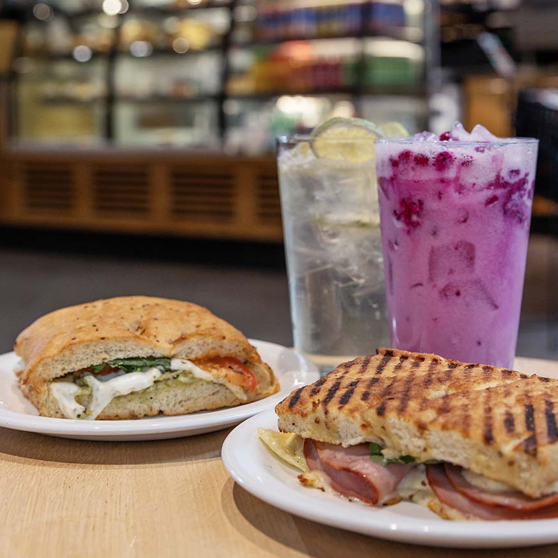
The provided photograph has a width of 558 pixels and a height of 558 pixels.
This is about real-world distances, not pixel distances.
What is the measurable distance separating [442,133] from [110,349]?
512 millimetres

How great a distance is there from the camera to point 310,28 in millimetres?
6910

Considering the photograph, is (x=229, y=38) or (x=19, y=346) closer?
(x=19, y=346)

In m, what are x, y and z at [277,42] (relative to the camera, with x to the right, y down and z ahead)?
(-0.01, -2.00, 7.03)

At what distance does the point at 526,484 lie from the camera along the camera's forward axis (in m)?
0.69

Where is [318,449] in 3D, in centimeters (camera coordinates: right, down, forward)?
(4, 17, 84)

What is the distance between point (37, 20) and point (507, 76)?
461 cm

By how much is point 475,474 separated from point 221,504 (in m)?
0.26

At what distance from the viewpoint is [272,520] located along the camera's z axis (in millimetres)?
800

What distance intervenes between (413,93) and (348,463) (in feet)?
19.3

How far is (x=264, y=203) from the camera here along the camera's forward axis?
21.6 feet

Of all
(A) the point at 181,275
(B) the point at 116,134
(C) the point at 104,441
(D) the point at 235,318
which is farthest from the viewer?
(B) the point at 116,134

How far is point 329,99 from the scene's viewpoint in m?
6.89

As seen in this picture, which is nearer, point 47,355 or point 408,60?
point 47,355

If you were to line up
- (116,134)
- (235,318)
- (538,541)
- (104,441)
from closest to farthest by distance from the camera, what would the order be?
(538,541)
(104,441)
(235,318)
(116,134)

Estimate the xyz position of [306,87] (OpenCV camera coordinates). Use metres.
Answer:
(0.22, -1.57, 6.83)

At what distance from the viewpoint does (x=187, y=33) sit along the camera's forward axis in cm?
736

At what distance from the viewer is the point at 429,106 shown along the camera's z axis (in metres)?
6.41

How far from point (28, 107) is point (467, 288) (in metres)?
7.41

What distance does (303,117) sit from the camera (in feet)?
22.9

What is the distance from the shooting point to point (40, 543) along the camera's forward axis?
0.76 meters

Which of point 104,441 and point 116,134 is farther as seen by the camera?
point 116,134

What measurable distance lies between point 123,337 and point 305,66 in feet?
20.1
